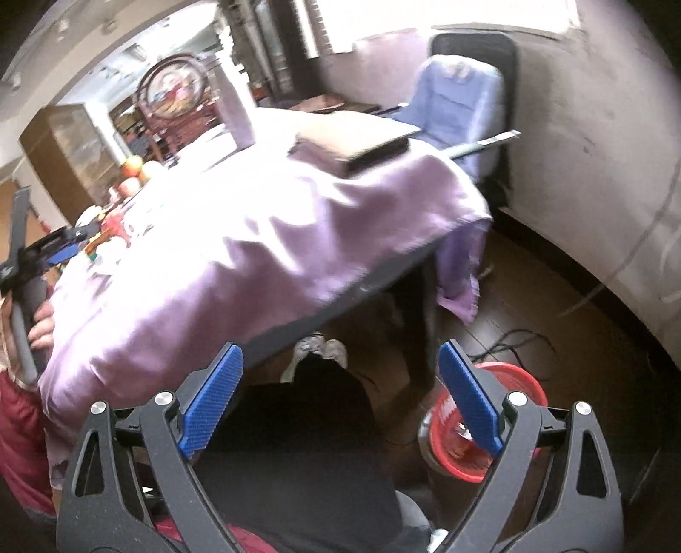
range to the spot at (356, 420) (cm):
36
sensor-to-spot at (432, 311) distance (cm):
43
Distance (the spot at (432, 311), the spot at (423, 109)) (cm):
74
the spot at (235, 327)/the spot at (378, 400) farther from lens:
spot at (378, 400)
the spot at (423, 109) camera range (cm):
77
